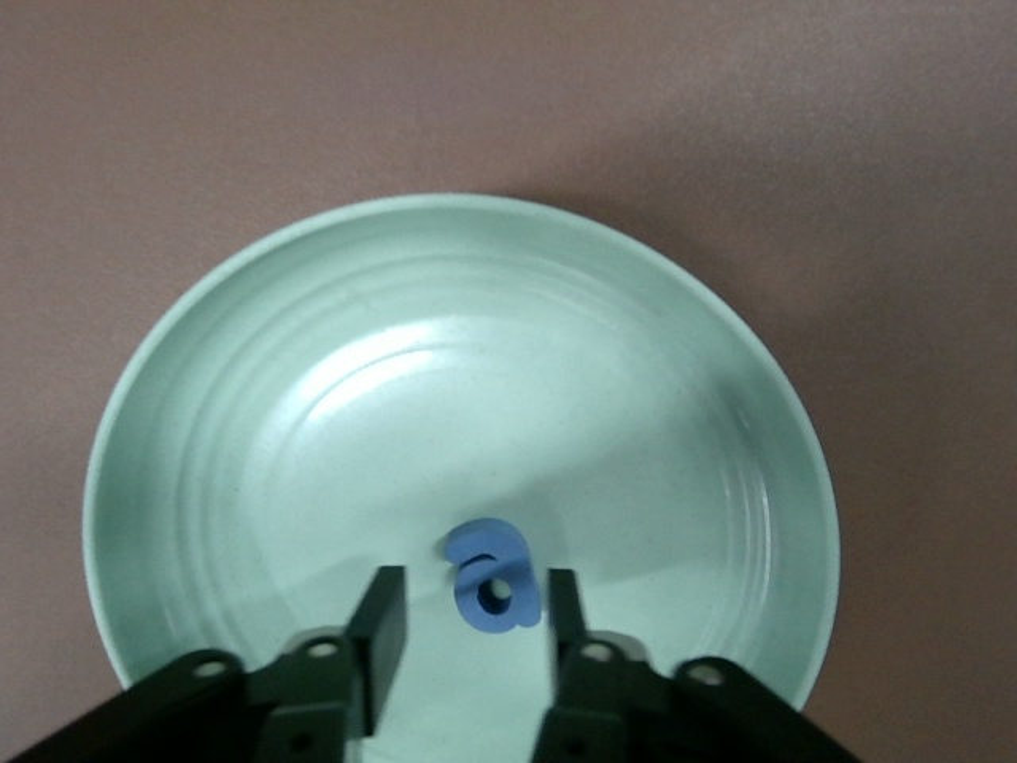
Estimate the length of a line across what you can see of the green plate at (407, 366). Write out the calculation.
Physical size ≈ 18.8 cm
Edge pixels: (88, 479), (828, 479)
Size in the image = 828 - 88 = 740 px
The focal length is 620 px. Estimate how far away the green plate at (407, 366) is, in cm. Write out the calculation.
Depth = focal length * physical size / size in the image = 620 * 18.8 / 740 = 15.8 cm
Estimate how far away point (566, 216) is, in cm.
14.0
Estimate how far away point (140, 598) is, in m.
0.175
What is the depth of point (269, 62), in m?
0.163
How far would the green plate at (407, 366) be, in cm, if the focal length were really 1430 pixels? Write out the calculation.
Depth = focal length * physical size / size in the image = 1430 * 18.8 / 740 = 36.3 cm
